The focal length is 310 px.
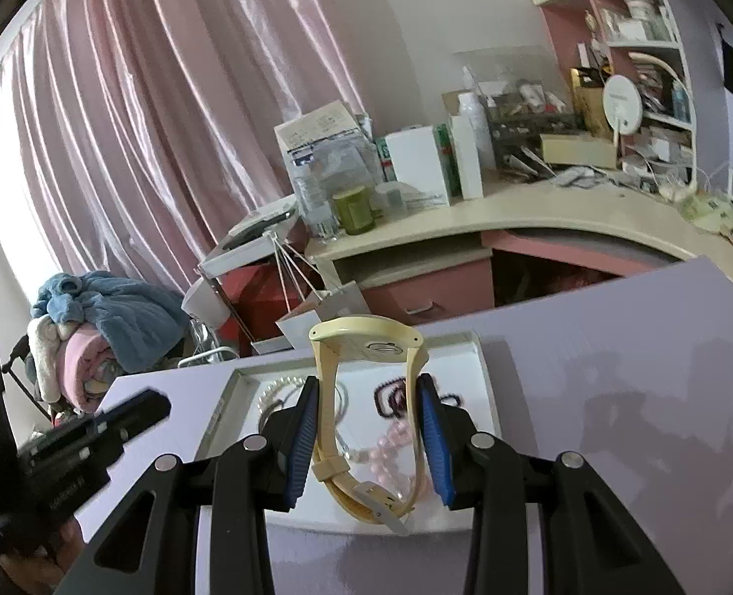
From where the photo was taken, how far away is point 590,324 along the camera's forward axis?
26.9 centimetres

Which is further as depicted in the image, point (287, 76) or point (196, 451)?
point (287, 76)

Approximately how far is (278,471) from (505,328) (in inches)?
11.85

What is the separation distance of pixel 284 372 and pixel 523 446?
0.27 metres

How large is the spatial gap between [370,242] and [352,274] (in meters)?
0.11

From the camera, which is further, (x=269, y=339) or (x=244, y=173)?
(x=244, y=173)

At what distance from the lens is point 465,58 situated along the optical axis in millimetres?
693

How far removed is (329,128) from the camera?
0.69 m

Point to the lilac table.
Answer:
(619,381)

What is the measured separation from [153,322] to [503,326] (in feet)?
3.67

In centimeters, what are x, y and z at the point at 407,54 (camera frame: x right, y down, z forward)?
(12.3, -74.4, 71.6)

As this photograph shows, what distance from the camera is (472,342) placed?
295 mm

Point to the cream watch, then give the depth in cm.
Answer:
(364, 346), 11.9 cm

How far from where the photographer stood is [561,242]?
516 millimetres

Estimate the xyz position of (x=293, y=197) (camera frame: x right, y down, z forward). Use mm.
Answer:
(-218, -302, 874)

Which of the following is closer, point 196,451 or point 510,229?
point 196,451

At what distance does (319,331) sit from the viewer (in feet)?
0.40

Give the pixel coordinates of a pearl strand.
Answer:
(275, 391)

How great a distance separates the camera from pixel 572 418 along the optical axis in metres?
0.20

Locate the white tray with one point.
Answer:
(481, 376)

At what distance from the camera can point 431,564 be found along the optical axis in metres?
0.15
